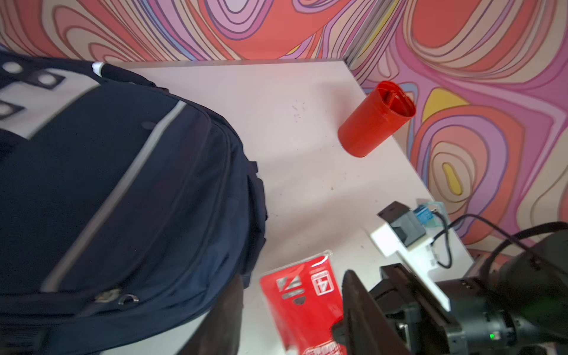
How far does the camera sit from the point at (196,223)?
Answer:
214 mm, roughly.
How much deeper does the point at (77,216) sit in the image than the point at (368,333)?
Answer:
Roughly 113 mm farther from the camera.
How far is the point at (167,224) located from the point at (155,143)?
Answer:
That's roughly 99 mm.
